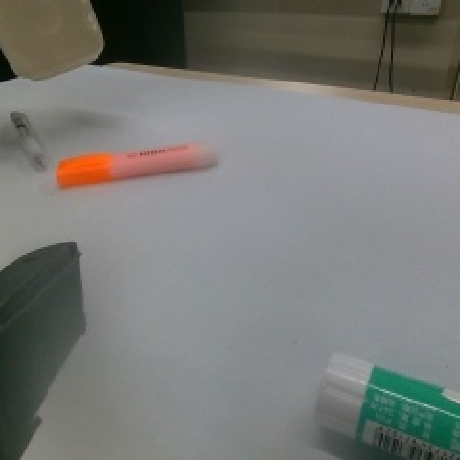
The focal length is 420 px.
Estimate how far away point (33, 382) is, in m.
0.069
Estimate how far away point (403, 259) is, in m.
0.220
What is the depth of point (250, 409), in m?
0.155
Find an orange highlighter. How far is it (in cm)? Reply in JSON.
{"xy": [94, 167], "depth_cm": 30.7}
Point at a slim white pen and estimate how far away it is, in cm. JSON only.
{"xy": [33, 148], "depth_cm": 35.3}
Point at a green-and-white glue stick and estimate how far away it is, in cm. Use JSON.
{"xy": [422, 422], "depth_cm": 12.3}
